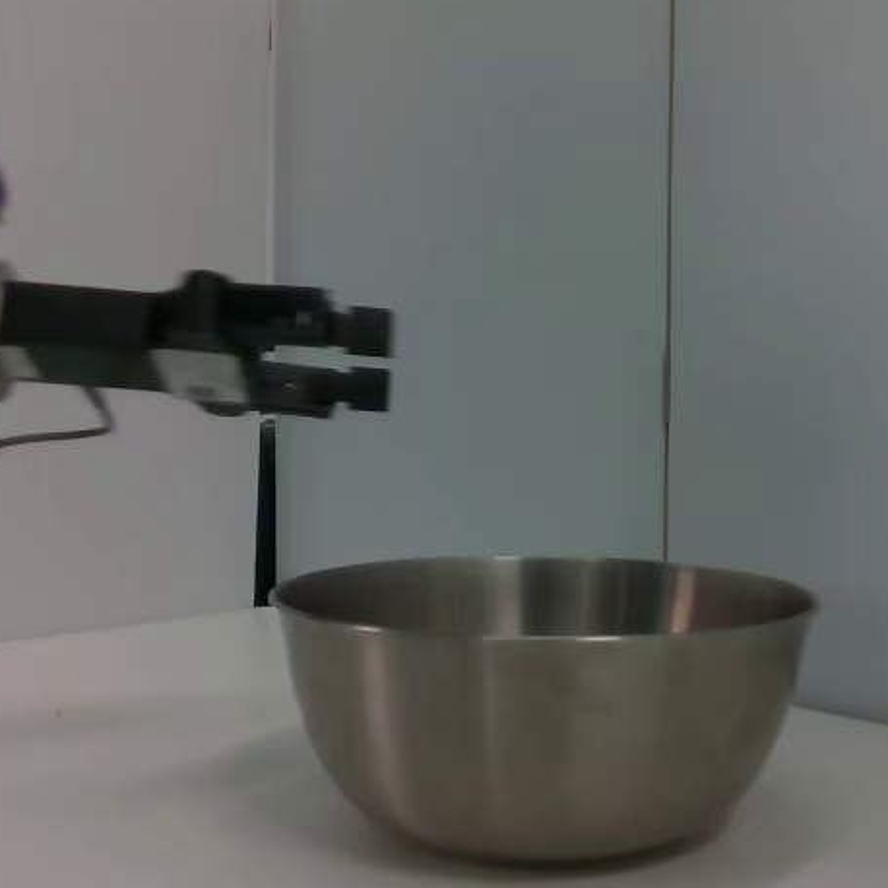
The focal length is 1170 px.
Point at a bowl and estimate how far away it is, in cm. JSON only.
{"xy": [539, 702], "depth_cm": 40.1}
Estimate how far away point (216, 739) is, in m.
0.59
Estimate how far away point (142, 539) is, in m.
0.90
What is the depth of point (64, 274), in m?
0.83
